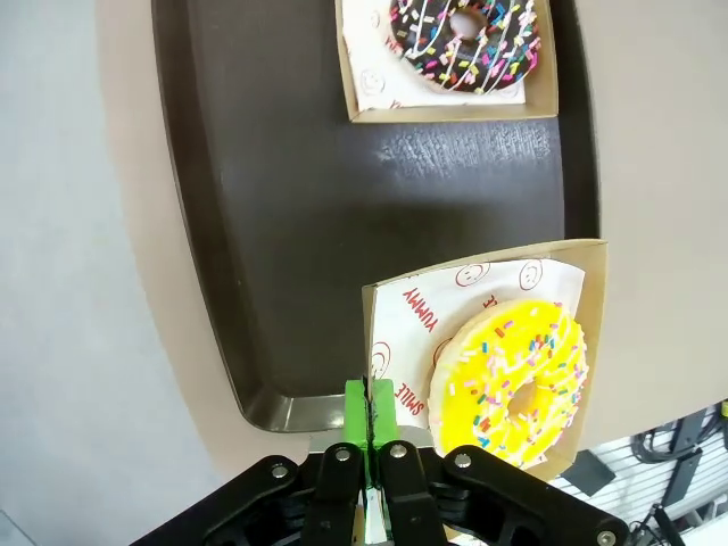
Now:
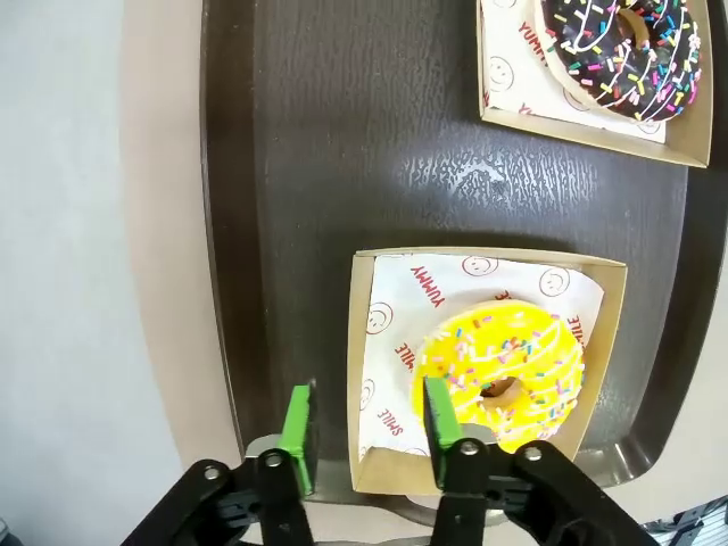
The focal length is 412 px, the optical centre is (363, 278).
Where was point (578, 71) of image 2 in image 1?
[422, 69]
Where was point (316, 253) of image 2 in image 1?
[264, 236]
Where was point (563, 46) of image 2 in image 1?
[406, 54]
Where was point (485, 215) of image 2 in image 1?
[380, 189]
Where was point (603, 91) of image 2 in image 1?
[443, 80]
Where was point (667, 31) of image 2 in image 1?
[497, 17]
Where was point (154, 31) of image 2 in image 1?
[122, 92]
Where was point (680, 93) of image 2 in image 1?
[515, 63]
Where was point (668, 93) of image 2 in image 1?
[501, 67]
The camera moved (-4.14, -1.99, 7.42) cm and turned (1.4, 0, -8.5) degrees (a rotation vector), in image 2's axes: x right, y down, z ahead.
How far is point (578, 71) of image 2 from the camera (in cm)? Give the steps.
Same point in image 1: (422, 69)
Lens distortion: too large to triangulate
Depth ≈ 14.4 cm
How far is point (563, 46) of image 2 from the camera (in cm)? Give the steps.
Same point in image 1: (406, 54)
Lens distortion: too large to triangulate
Depth ≈ 14.1 cm
